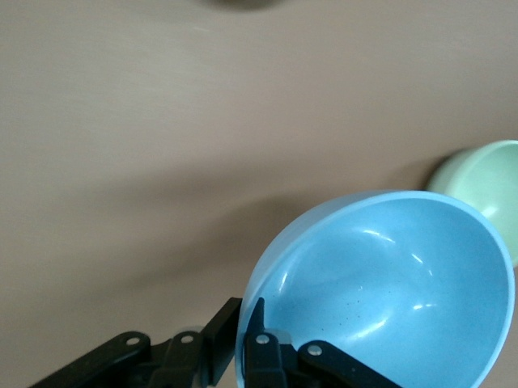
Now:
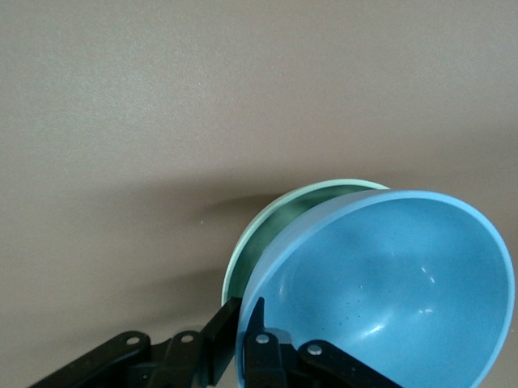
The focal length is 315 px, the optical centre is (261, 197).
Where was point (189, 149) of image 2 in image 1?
[391, 131]
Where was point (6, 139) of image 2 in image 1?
[289, 134]
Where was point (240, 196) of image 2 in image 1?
[419, 160]
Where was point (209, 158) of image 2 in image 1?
[402, 137]
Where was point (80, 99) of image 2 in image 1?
[331, 104]
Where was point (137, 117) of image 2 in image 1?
[362, 113]
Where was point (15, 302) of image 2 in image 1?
hidden
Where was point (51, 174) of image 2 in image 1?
[313, 155]
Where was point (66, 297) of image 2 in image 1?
hidden
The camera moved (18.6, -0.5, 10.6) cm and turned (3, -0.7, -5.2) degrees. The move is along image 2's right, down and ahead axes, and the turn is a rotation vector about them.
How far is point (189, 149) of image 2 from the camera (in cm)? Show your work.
In image 1: (391, 131)
Lens distortion: small
Without the rotation = (391, 131) rotated by (-3, 0.7, 5.2) degrees = (399, 160)
Parallax in x = 399 − 189 = 210 px
Pixels from centre = 399 − 261 = 138 px
Depth = (focal length × move right − pixels from centre × move ahead) ÷ parallax = (315 × 18.6 − 138 × 10.6) ÷ 210 = (5859 − 1462.8) ÷ 210 = 4396.2 ÷ 210 = 20.9 cm
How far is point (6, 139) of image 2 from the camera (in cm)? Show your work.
In image 1: (289, 134)
Lens distortion: small
Without the rotation = (289, 134) rotated by (-3, 0.7, 5.2) degrees = (297, 154)
Parallax in x = 297 − 6 = 291 px
Pixels from centre = 297 − 261 = 36 px
Depth = (focal length × move right − pixels from centre × move ahead) ÷ parallax = (315 × 18.6 − 36 × 10.6) ÷ 291 = (5859 − 381.6) ÷ 291 = 5477.4 ÷ 291 = 18.8 cm
